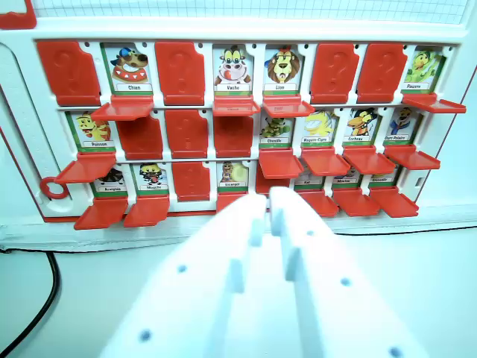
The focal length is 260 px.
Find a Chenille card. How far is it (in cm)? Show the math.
Pixel: (275, 128)
Endpoints: (261, 130), (291, 132)
Apparent span = √((291 − 261)² + (132 − 130)²) = 30 px
True span ≈ 2.3 cm
Depth = focal length × true span / apparent span = 260 × 2.3 / 30 = 19.9 cm
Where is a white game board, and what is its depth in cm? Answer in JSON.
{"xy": [245, 31], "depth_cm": 14.8}
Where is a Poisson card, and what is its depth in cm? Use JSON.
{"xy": [93, 130], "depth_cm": 18.0}
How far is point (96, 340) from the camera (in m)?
0.206
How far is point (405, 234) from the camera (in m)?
0.249
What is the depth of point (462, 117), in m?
0.195
